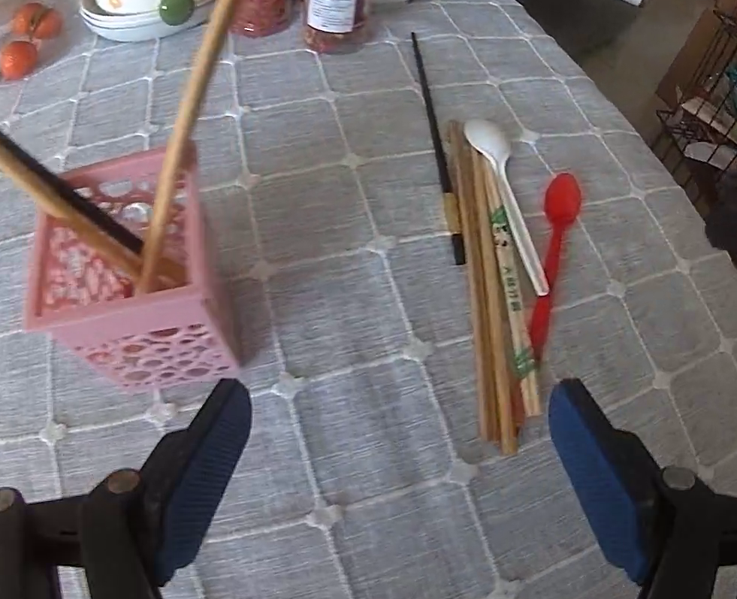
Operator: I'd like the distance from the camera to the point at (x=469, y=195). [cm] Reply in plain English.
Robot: The camera sees the point at (x=469, y=195) at a depth of 29.6 cm.
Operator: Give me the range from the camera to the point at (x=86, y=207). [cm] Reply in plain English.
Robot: In this image, the depth of the point at (x=86, y=207) is roughly 17.5 cm.
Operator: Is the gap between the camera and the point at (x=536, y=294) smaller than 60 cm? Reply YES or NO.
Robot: YES
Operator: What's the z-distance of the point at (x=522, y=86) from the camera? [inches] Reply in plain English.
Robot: The point at (x=522, y=86) sits 14.2 in from the camera.
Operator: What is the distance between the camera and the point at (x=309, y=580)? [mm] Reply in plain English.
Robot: The range from the camera to the point at (x=309, y=580) is 193 mm.
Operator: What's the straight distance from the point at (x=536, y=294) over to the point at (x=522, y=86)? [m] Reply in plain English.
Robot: The distance separating the point at (x=536, y=294) and the point at (x=522, y=86) is roughly 0.209 m.
